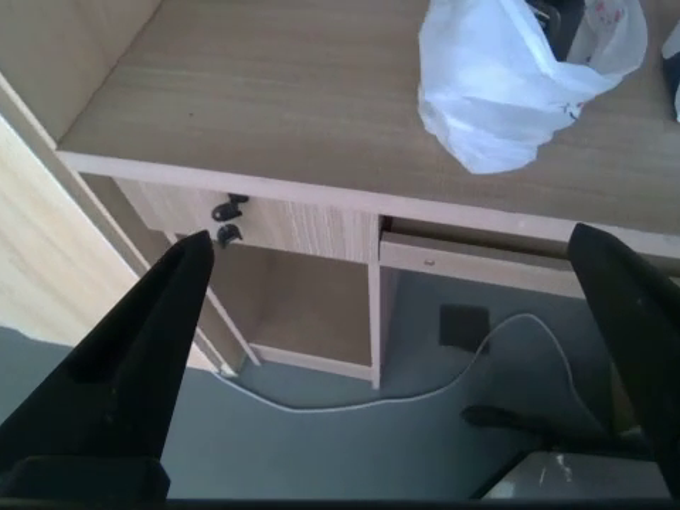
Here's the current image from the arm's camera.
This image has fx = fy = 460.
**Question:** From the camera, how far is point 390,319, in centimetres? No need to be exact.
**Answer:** 103 centimetres.

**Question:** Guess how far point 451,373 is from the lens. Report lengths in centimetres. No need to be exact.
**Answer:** 105 centimetres.

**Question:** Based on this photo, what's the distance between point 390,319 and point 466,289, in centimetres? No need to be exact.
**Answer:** 26 centimetres.

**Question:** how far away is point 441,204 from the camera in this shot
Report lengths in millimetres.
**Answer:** 404 millimetres.

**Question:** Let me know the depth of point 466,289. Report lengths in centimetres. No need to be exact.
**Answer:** 117 centimetres.

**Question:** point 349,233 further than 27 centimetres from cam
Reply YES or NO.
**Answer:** YES.

